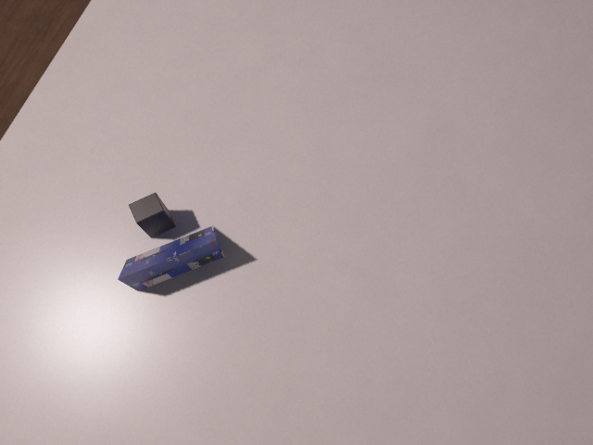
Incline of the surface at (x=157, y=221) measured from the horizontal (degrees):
90
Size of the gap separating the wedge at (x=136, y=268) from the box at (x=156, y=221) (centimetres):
1.2
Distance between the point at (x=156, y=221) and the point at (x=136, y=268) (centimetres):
5.8
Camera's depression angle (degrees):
77
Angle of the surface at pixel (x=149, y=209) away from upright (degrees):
90
